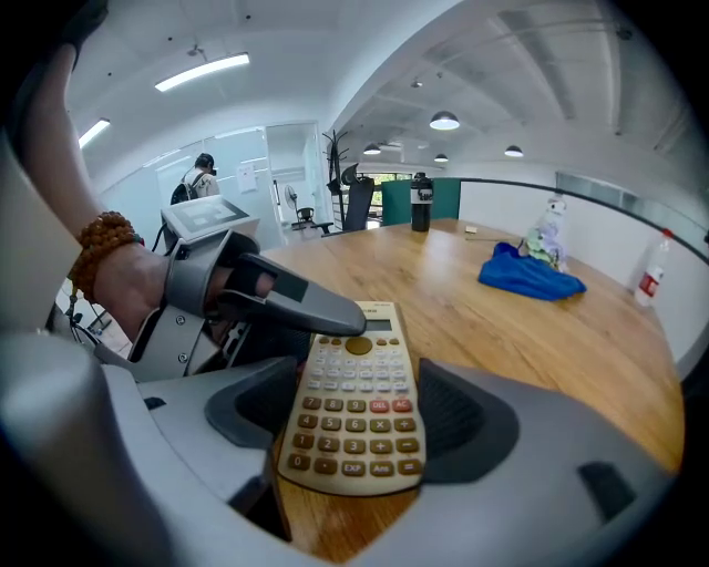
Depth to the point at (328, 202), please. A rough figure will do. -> ~323cm.
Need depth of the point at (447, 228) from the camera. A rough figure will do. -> ~63cm.
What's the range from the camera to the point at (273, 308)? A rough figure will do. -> ~10cm.
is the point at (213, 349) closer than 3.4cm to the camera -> Nope.
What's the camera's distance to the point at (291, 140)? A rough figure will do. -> ~308cm.
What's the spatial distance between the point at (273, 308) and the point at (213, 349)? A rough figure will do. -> ~5cm.
